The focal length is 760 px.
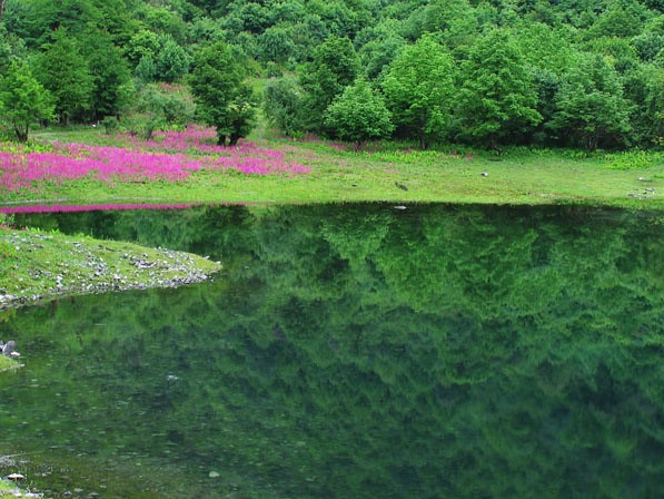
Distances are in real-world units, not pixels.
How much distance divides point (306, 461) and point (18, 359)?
9.29 m

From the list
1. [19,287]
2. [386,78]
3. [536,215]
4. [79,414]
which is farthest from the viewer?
[386,78]

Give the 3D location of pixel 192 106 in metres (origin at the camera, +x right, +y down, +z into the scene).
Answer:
(-14.01, -14.44, 76.82)

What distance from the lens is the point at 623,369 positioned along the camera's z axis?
20.9 metres

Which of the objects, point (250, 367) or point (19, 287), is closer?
point (250, 367)

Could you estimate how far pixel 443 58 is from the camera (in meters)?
76.2

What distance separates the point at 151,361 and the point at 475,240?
23.4 meters

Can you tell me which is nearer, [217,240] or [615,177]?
[217,240]

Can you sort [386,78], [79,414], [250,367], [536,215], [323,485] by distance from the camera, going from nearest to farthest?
1. [323,485]
2. [79,414]
3. [250,367]
4. [536,215]
5. [386,78]

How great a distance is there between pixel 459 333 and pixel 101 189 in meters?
31.8

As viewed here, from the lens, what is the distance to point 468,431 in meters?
16.3

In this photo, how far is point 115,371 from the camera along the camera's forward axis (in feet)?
63.6

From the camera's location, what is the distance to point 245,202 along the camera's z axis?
5124cm

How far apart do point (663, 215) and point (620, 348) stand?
29781 mm

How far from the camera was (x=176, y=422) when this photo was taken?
1618 cm

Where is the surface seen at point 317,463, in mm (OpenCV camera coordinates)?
(-268, 4038, 14461)

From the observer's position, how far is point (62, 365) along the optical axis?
19632 mm

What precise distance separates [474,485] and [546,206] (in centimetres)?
4124

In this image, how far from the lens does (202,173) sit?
5636 cm

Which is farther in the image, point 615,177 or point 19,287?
point 615,177

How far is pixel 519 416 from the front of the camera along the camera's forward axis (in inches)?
680

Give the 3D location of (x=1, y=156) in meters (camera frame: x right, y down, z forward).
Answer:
(-21.25, -6.00, 49.60)

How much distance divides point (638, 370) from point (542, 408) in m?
4.65
